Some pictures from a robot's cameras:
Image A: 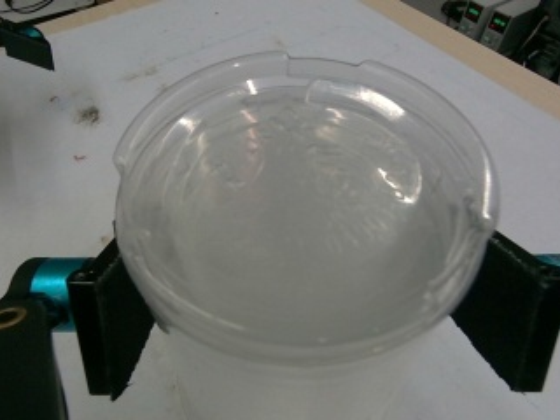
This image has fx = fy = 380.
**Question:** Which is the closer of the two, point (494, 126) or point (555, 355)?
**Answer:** Point (555, 355).

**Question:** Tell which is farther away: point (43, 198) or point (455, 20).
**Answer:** Point (455, 20).

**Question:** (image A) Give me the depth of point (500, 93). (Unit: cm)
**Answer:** 34.7 cm.

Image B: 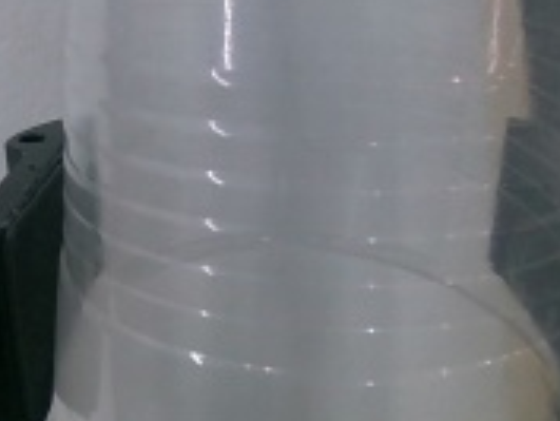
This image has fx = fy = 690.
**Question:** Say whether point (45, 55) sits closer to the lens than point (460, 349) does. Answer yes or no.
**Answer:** No.

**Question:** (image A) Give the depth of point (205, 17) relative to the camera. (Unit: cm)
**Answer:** 44.4 cm.

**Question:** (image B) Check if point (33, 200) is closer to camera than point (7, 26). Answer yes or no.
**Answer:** Yes.

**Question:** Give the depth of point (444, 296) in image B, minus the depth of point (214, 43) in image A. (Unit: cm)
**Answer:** -32.2 cm.

